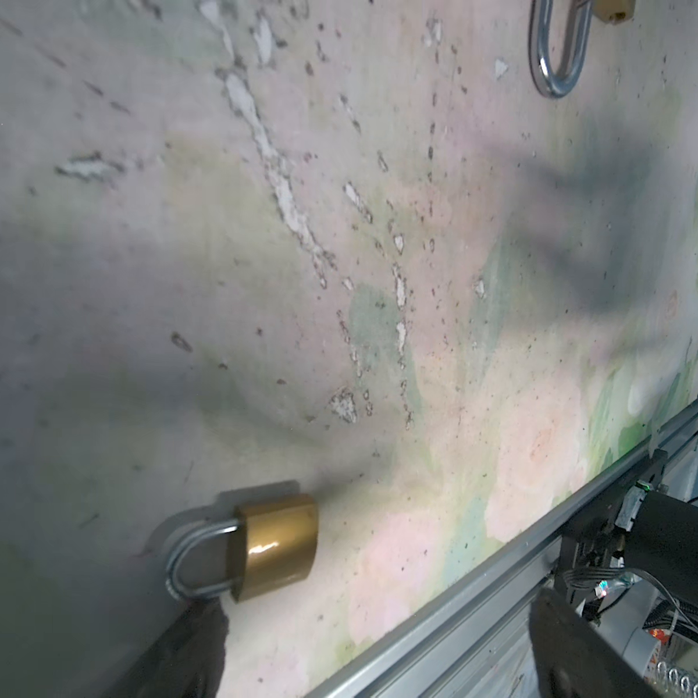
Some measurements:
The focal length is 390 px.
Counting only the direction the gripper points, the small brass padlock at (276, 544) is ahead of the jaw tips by 0.008 m.
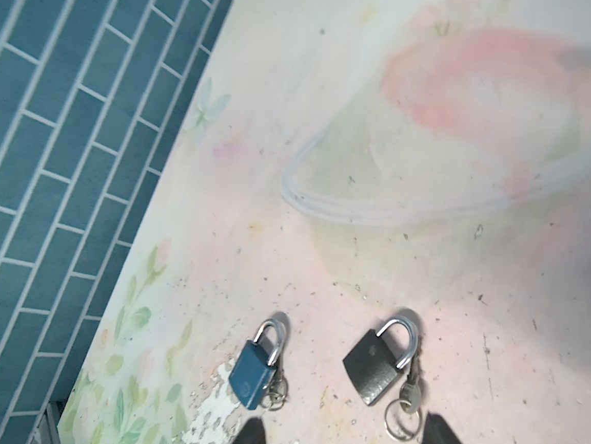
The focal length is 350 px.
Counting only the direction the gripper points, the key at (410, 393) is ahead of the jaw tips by 0.078 m.
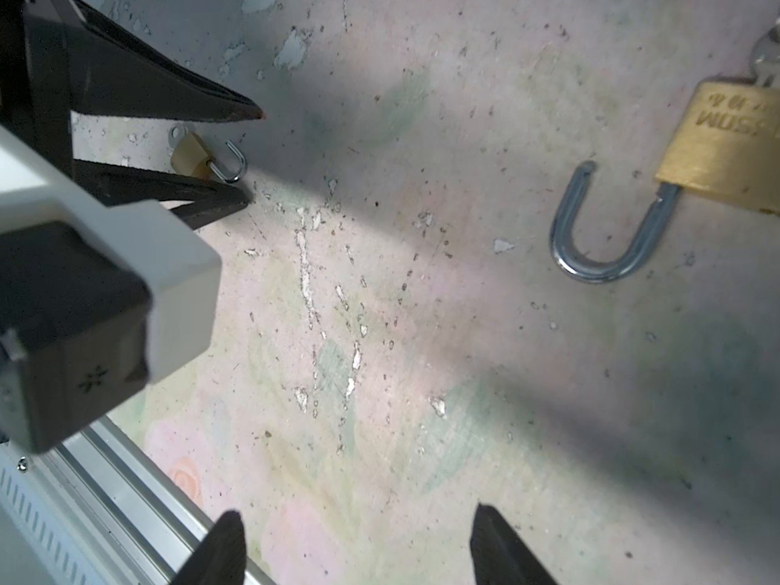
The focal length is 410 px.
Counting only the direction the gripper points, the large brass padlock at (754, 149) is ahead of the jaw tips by 0.051 m.
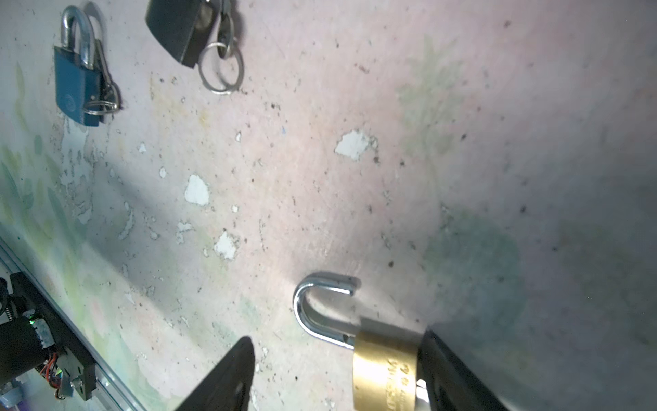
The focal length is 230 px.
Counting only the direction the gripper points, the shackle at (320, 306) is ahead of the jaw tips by 0.023 m.
